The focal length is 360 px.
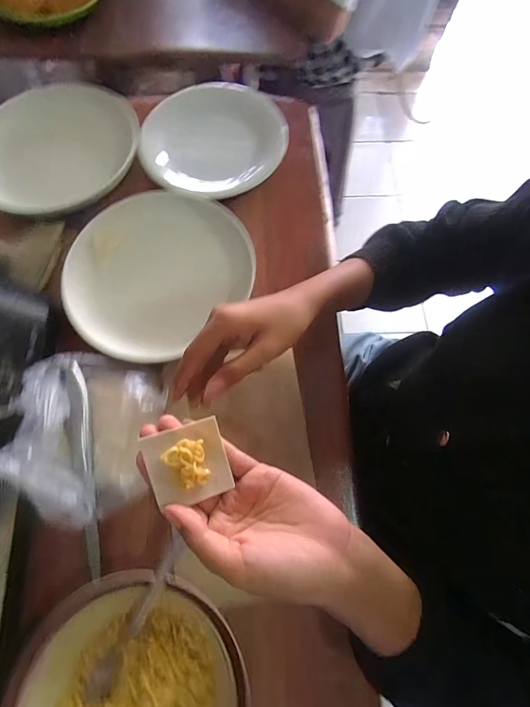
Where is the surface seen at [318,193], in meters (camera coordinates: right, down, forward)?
(0.075, -0.221, 0.493)

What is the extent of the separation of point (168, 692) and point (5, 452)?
0.757 feet

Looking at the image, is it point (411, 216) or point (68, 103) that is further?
point (411, 216)

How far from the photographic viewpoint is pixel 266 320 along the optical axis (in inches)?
11.10

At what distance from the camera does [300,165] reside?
0.50m

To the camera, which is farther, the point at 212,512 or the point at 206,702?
the point at 206,702

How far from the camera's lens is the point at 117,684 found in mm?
289

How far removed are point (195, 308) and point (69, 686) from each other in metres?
0.36

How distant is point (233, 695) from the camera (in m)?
0.29

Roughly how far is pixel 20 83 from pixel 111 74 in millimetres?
172

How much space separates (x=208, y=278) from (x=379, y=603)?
0.36 m

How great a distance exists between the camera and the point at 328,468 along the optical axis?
0.45 metres

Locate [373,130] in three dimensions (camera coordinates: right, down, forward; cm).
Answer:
(60.6, -124.5, 199.8)

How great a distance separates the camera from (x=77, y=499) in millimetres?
317

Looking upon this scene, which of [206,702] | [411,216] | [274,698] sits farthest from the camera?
[411,216]

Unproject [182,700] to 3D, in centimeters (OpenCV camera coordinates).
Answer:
(-6.6, 27.4, 28.2)

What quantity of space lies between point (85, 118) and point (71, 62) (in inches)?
9.68

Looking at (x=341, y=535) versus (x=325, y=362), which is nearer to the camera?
(x=341, y=535)

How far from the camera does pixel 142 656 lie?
11.59 inches

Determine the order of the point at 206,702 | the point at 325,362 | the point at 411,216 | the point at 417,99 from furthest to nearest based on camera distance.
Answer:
the point at 417,99, the point at 411,216, the point at 325,362, the point at 206,702

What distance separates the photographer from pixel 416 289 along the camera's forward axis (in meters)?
0.41

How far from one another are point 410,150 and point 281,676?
1887mm

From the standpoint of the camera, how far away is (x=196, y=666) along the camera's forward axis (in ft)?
0.96
